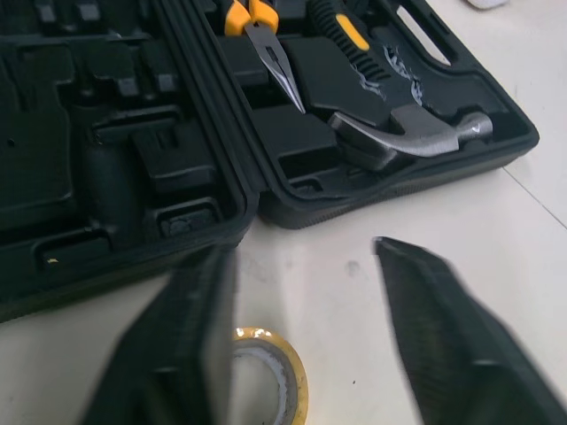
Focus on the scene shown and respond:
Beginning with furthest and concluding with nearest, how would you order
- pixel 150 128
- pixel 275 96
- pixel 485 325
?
pixel 275 96 → pixel 150 128 → pixel 485 325

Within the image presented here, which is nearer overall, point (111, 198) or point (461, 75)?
point (111, 198)

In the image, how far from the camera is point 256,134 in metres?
0.161

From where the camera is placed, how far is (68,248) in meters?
0.137

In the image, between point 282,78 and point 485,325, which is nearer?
point 485,325

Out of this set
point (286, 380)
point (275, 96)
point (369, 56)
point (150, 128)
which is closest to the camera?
point (286, 380)

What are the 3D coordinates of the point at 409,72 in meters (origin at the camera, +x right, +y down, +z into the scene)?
(0.080, -0.090, 0.219)

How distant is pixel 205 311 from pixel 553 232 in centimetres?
23.6

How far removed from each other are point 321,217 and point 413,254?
8.0cm

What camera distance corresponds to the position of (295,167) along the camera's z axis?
171 mm

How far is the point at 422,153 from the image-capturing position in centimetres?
18.5

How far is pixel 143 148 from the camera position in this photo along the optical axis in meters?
0.152

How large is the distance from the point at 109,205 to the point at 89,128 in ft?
0.137

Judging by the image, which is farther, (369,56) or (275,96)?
(369,56)

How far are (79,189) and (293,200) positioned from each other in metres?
0.088

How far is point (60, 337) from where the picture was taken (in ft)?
0.420

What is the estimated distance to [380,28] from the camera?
235 millimetres

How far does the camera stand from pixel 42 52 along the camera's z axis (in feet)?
0.551

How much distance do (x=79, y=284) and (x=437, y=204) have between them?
0.606 feet

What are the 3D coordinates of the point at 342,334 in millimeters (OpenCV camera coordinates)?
(26, 53, 153)

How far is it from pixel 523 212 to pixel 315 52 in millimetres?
164

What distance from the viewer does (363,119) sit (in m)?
0.189

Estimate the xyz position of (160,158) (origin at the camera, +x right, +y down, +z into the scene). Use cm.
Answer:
(-5.4, -2.4, 15.2)
